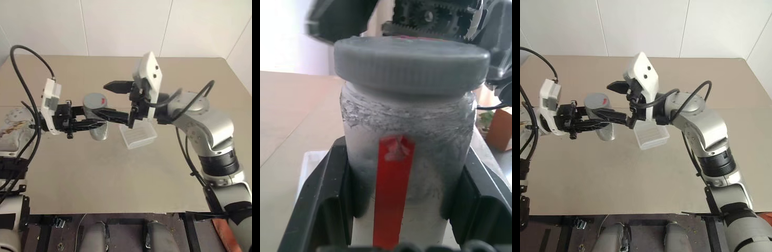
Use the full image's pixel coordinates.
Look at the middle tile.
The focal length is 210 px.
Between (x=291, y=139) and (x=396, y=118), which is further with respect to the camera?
(x=291, y=139)

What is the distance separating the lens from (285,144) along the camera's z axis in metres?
0.377

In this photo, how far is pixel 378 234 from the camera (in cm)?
7.2

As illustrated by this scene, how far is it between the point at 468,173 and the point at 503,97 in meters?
0.274

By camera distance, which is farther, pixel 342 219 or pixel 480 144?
pixel 480 144

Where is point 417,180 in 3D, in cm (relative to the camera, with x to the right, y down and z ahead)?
(0.9, 1.6, 6.2)

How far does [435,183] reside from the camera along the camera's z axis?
2.51 inches

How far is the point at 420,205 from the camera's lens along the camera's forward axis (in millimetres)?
66

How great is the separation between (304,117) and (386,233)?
1.466 ft

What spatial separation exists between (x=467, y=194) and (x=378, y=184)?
0.028m

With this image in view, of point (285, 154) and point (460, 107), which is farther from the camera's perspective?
point (285, 154)

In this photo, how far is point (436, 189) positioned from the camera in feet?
0.213

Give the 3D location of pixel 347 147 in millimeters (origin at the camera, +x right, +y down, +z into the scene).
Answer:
(-13, 7, 69)

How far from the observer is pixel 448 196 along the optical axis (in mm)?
70

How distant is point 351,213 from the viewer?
72 mm

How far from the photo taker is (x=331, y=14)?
77 millimetres

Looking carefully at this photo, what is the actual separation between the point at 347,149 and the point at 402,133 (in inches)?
0.87
